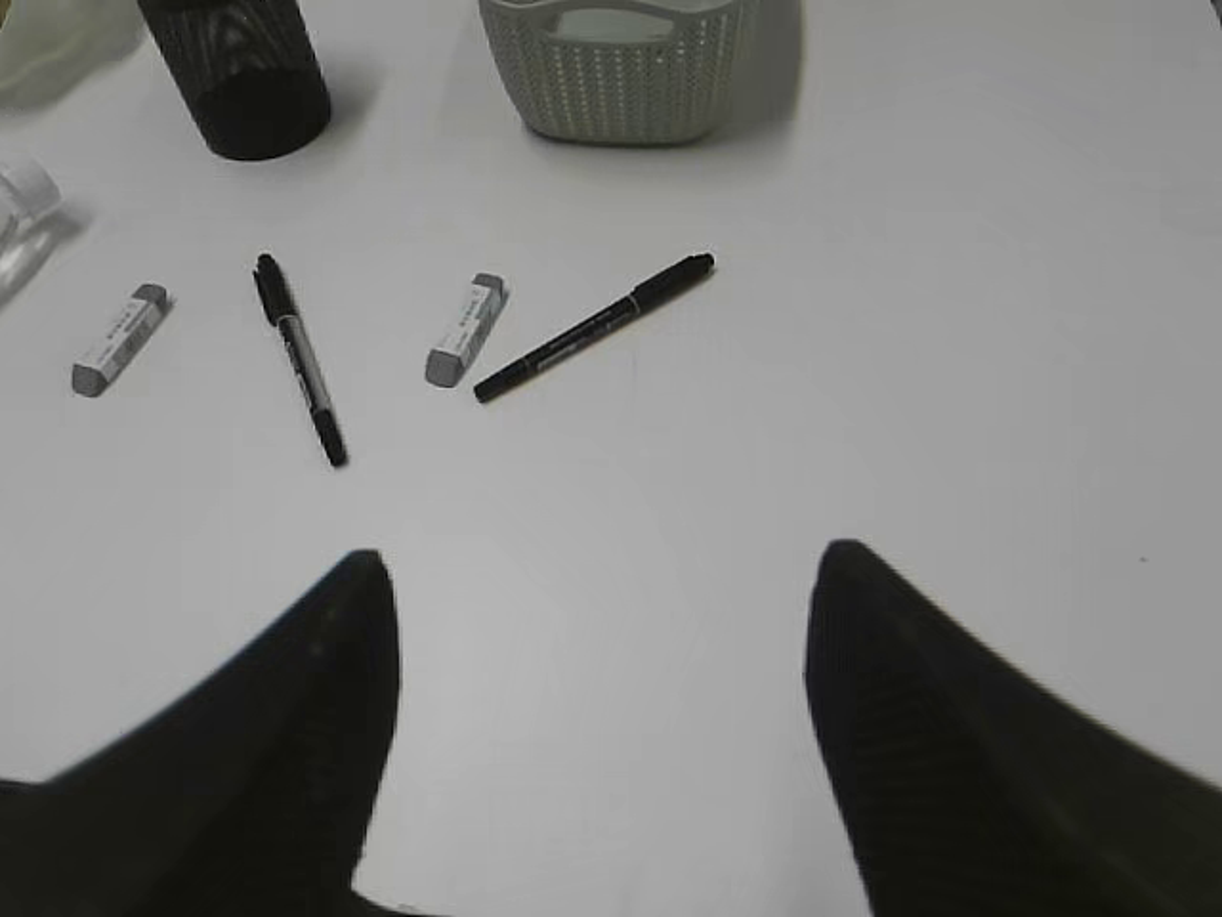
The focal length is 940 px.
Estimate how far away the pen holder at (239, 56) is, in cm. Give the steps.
Physical size ≈ 7.5 cm
Opposite edges: (180, 90), (307, 39)
Apparent size = sqrt((307 - 180)^2 + (90 - 39)^2) = 137 px
Depth = focal length * physical size / apparent size = 940 * 7.5 / 137 = 51.5 cm
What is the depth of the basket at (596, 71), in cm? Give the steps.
Physical size ≈ 12.4 cm
Opposite edges: (501, 72), (736, 72)
Apparent size = 736 - 501 = 235 px
Depth = focal length * physical size / apparent size = 940 * 12.4 / 235 = 49.6 cm
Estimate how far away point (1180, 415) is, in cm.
40.5
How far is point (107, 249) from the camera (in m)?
0.502
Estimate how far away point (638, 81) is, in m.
0.479
